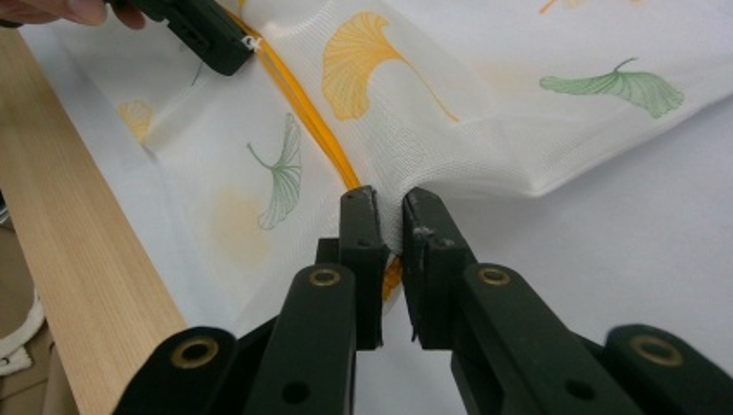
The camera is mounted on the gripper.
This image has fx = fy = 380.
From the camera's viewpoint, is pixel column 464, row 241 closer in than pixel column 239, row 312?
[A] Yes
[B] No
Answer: A
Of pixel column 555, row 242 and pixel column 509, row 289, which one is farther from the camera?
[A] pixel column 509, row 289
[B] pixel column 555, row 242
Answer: B
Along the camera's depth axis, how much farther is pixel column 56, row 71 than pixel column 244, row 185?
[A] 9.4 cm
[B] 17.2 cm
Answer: A
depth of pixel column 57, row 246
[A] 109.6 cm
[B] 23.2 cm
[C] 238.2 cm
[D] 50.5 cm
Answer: B
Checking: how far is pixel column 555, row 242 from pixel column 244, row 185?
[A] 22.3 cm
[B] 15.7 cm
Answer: B
